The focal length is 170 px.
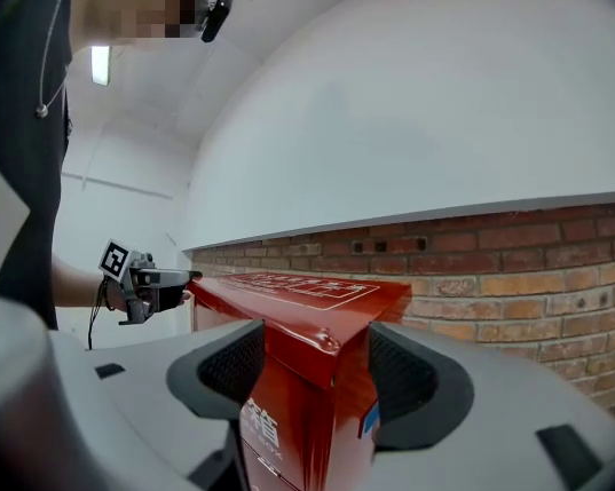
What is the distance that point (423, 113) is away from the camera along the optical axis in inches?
12.05

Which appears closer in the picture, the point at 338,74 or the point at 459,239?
the point at 459,239

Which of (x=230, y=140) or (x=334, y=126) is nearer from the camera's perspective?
(x=334, y=126)

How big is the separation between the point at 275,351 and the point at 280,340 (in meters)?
0.011

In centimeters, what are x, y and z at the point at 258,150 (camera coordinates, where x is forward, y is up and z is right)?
(83.5, 50.6, -27.0)

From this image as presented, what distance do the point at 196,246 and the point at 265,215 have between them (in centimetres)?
115.0

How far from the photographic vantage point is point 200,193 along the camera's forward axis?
1.572 metres

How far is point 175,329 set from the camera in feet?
5.994

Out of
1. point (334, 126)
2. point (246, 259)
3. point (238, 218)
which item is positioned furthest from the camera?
point (246, 259)

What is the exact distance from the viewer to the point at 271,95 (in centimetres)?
84.5

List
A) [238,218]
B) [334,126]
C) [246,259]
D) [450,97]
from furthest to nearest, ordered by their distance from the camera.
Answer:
[246,259] > [238,218] > [334,126] > [450,97]

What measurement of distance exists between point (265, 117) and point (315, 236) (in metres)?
0.785

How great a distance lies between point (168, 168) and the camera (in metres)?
1.922

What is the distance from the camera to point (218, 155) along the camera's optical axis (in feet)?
4.489

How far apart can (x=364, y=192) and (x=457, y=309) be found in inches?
15.32

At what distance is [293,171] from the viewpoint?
0.612 m

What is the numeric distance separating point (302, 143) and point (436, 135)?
0.460m

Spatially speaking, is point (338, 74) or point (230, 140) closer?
point (338, 74)

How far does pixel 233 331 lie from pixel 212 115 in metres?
2.630

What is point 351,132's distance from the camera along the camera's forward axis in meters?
0.450

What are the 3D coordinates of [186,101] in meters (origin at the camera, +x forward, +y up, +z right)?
(1.444, 1.693, -1.500)

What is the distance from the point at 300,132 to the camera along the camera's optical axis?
61.1 cm

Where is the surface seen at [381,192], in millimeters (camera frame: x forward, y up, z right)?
(380, 125, 178)
